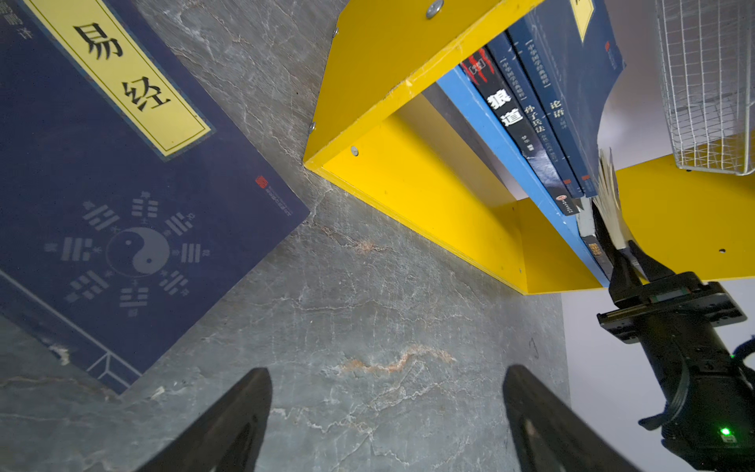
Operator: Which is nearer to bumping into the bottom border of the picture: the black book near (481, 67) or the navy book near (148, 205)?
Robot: the navy book
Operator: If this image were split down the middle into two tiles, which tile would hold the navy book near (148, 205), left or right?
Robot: left
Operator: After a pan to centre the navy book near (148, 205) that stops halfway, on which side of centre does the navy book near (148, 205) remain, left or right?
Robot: left
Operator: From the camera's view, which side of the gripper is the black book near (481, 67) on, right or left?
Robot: right
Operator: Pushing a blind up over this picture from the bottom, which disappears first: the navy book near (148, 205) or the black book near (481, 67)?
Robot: the navy book
